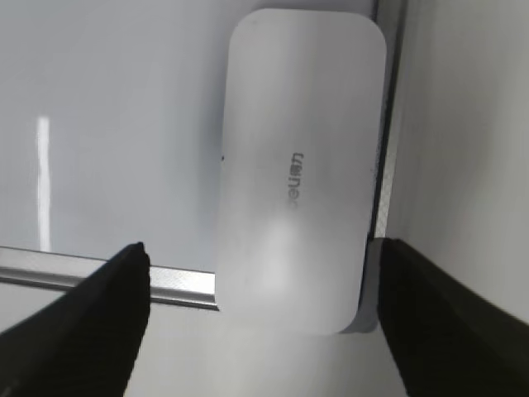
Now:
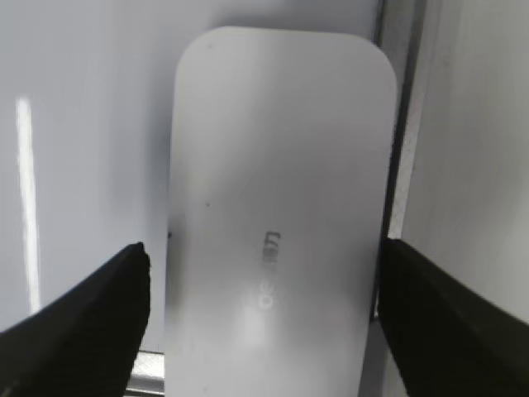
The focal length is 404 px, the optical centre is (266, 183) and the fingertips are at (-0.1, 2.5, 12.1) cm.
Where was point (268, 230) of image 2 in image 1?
[294, 152]
